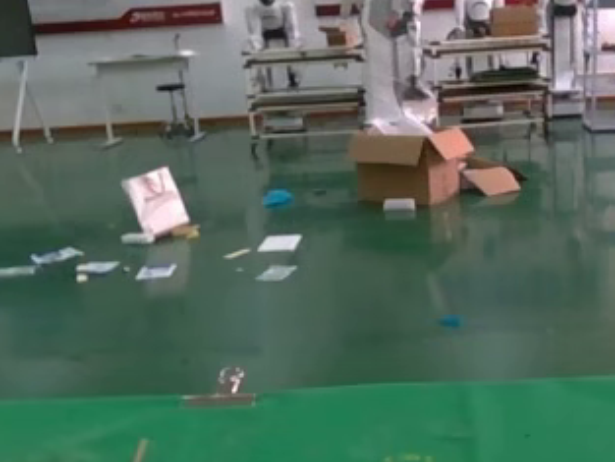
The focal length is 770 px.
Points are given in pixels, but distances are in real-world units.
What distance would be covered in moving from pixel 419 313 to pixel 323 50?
3.859m

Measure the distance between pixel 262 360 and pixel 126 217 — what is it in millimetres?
2298

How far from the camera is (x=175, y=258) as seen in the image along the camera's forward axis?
161.41 inches

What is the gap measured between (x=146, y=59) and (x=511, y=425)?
7.240 m

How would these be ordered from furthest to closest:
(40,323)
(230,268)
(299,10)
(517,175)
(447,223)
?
(299,10) > (517,175) > (447,223) > (230,268) > (40,323)

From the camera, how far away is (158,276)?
3.842 metres

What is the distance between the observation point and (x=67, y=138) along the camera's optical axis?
7.653 m

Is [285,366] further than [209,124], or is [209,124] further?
[209,124]

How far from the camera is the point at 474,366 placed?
264.7cm

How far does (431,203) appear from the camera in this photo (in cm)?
435.8

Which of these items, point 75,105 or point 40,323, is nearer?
point 40,323

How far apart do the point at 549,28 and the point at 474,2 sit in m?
0.730

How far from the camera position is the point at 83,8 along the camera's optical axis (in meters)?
7.439

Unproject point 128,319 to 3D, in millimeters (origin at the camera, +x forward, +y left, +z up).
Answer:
(3318, 728, -369)

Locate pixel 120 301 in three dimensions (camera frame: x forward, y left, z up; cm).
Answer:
(353.9, 80.9, -31.5)

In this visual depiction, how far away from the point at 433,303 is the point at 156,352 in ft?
3.702

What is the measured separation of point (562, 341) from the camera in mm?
2795

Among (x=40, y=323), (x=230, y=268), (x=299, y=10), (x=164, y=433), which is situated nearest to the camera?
(x=164, y=433)

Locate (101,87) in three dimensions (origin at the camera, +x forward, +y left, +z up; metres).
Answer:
(7.626, 1.904, 1.340)

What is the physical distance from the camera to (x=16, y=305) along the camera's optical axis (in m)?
3.581

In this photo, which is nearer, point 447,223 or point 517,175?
point 447,223

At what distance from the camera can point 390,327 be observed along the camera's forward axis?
119.55 inches

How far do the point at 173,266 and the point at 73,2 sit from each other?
4386mm
